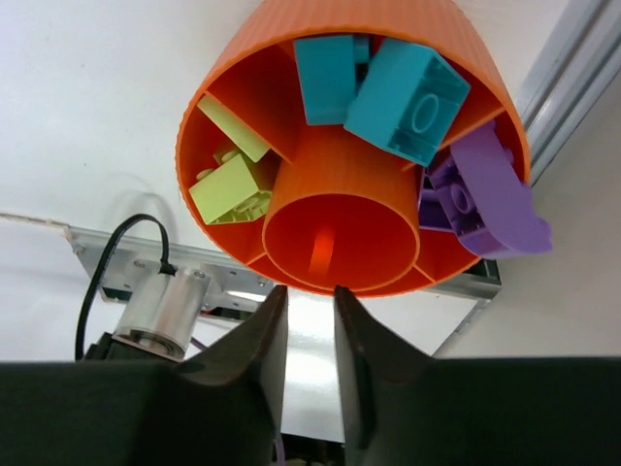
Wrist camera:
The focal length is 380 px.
Q: If we want the central cup at (340, 233) and the aluminium rail at (572, 68) less likely to touch, which way should the aluminium rail at (572, 68) be nudged sideways in the picture, left or right?
A: Right
Q: Say the aluminium rail at (572, 68) is blown rightward. Does it drift toward the middle or the edge of the image?
A: The edge
Q: Which of the central cup at (340, 233) or the aluminium rail at (572, 68) would a wiper moving downward from the image's top border reach sooner?
A: The aluminium rail
